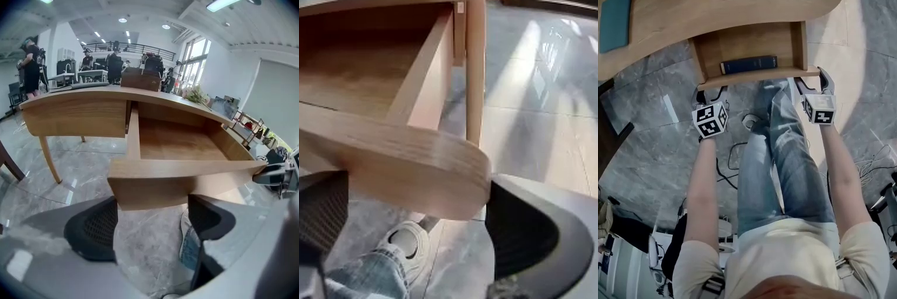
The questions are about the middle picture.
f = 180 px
Depth to the table leg at [475, 72], please.
[1] 41.8 cm
[2] 28.9 cm
2
As seen in the photo, which lies farther from the camera: the point at [510, 98] or the point at [388, 30]?
[1] the point at [510, 98]
[2] the point at [388, 30]
1
how far away is the point at [565, 48] from the camera in this shot
[1] 63.9 cm
[2] 29.3 cm
[3] 94.5 cm
[4] 43.3 cm
3
distance from camera to the point at [456, 83]?
[1] 34.5 cm
[2] 71.9 cm
[3] 16.6 cm
[4] 7.9 cm
2
distance camera the point at [502, 64]
[1] 53.3 cm
[2] 82.5 cm
[3] 34.4 cm
[4] 22.2 cm
2
How much distance separates the camera from the point at [526, 37]?
[1] 102.5 cm
[2] 177.4 cm
1
Distance, the table leg at [475, 72] to the point at [510, 98]?
[1] 22.4 cm
[2] 44.3 cm
2
What's the camera's distance to the point at [390, 241]?
[1] 13.3 cm
[2] 62.0 cm
[3] 37.1 cm
[4] 22.2 cm
3
